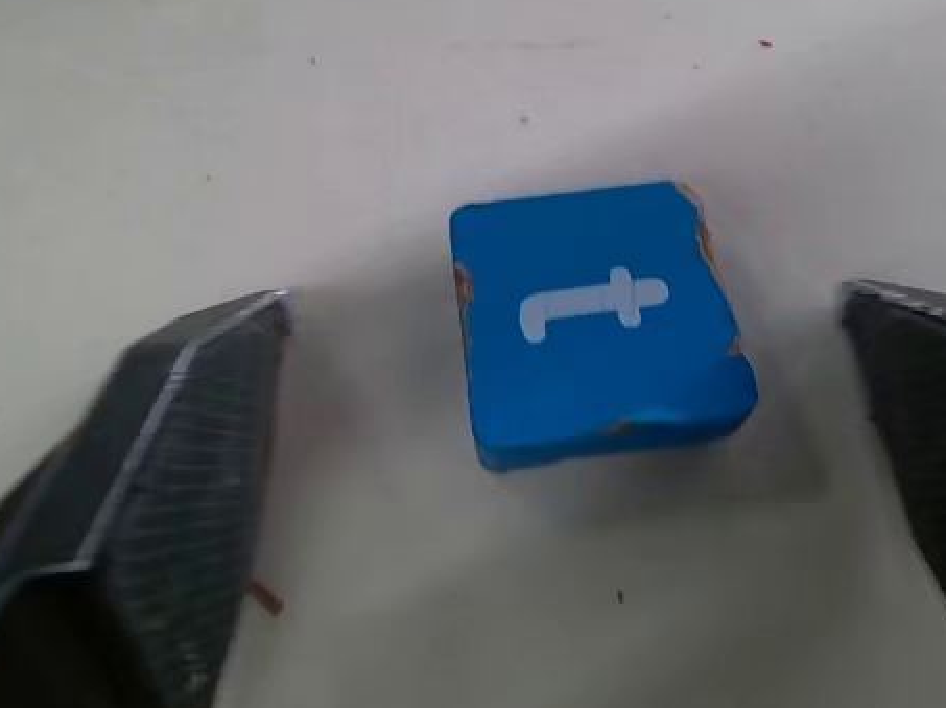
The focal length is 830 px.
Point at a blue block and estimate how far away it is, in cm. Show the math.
Position in the image: (598, 320)
Opposite edges: (464, 341), (729, 303)
Size in the image = √((729 − 464)² + (341 − 303)²) = 268 px
True size ≈ 3.0 cm
Distance = focal length × true size ÷ size in the image = 830 × 3.0 ÷ 268 = 9.3 cm
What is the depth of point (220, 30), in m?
0.124
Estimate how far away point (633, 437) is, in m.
0.088
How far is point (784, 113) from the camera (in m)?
0.120
